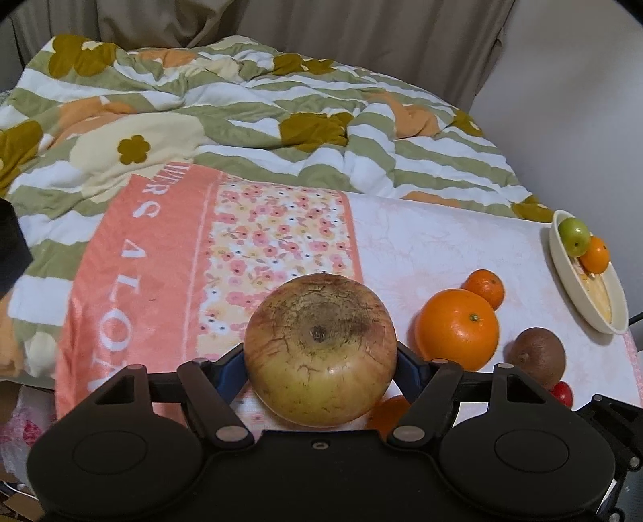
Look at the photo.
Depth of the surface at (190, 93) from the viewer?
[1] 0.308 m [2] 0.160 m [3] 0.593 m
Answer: [3]
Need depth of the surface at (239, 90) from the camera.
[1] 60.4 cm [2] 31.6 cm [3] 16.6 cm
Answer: [1]
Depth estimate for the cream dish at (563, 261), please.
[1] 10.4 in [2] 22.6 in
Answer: [1]
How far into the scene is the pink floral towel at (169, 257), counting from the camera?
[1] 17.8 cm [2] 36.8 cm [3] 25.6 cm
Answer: [1]
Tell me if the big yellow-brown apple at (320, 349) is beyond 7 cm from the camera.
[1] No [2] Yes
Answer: [2]
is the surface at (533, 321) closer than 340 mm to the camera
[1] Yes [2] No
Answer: [1]
